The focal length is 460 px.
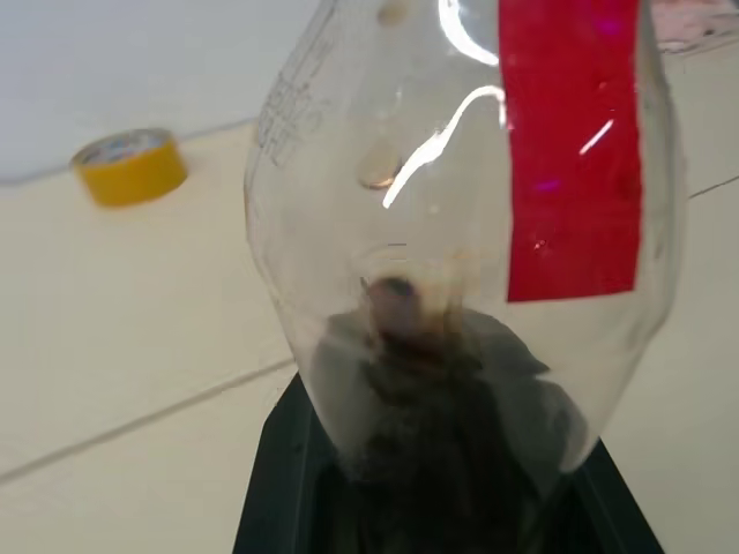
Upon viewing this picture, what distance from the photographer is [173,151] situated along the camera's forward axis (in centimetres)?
45.1

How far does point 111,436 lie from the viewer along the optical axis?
207 millimetres

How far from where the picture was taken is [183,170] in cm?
45.9

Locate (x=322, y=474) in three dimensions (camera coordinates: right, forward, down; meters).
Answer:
(-0.007, 0.061, 0.026)

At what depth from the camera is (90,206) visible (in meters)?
0.440

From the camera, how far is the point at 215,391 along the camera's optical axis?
0.722 ft

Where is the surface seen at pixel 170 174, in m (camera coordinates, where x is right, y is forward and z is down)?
(-0.196, 0.443, -0.102)

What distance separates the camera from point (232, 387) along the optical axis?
0.220m

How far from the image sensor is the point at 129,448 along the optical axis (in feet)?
0.657

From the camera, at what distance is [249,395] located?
21.4cm

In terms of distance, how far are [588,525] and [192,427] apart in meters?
0.184

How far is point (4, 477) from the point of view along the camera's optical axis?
197mm

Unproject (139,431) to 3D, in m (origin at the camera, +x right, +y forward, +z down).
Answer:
(-0.107, 0.208, 0.070)
